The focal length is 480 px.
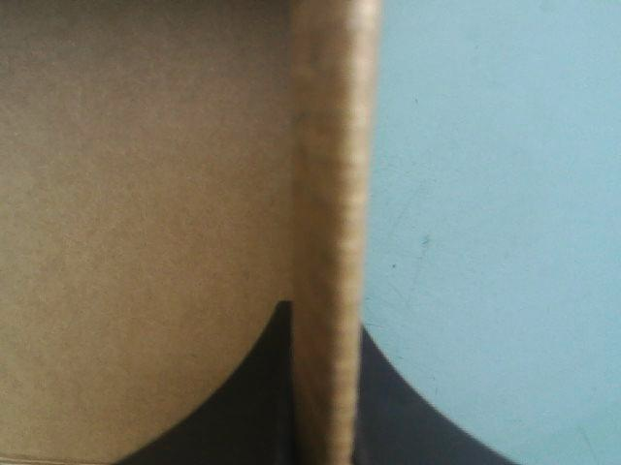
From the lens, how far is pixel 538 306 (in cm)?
40.5

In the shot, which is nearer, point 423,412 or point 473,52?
point 423,412

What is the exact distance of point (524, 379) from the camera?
38.7 centimetres

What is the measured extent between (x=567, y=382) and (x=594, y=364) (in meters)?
0.03

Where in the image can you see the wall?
[329,194]

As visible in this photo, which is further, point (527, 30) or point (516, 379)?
point (527, 30)

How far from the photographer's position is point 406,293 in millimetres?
415

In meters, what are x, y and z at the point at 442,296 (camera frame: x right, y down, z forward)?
(0.115, 0.075, 0.413)

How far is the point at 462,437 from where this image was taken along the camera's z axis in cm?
6.7

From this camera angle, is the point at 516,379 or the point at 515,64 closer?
the point at 516,379

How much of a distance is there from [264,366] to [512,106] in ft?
1.49

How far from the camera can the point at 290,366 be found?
0.09 meters

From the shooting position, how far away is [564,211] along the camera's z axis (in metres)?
0.43

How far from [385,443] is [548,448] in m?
0.38

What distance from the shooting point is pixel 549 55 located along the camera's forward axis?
1.595 feet

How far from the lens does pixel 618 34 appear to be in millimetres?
489

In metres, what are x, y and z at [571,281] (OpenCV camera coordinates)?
(0.222, 0.061, 0.410)

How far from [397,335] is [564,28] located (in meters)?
0.36
